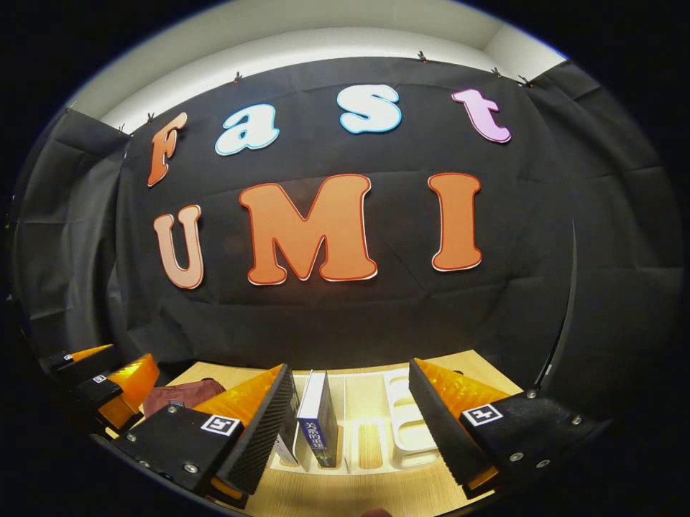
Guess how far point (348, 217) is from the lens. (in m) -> 0.546 meters.
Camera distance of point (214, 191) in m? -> 0.574 meters.
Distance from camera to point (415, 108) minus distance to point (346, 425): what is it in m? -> 0.120 meters.
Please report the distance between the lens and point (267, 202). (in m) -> 0.540 meters.
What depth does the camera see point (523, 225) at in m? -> 0.552 meters.
